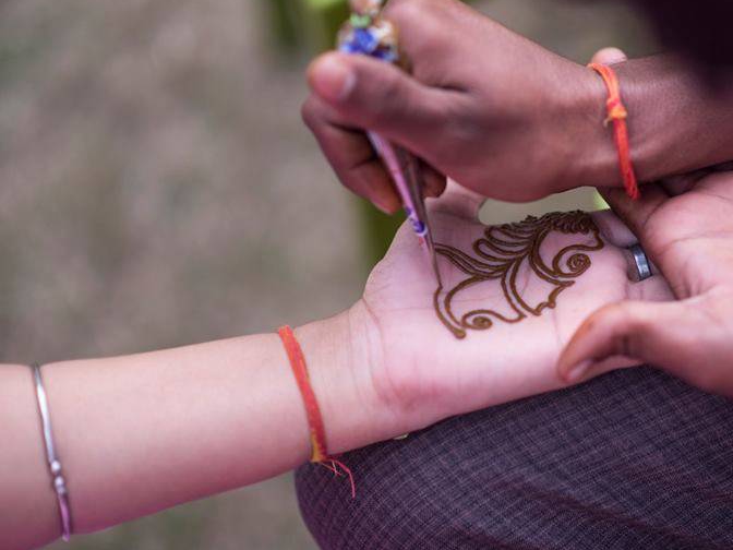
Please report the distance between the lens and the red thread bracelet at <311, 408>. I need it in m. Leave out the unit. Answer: 0.605
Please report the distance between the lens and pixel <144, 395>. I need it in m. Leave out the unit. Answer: 0.600
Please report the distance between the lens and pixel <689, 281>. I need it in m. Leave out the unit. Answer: 0.584
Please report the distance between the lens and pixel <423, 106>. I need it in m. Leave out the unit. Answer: 0.562
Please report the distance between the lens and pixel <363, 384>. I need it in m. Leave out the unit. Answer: 0.608
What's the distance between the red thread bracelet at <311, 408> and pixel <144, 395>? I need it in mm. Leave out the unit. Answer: 65
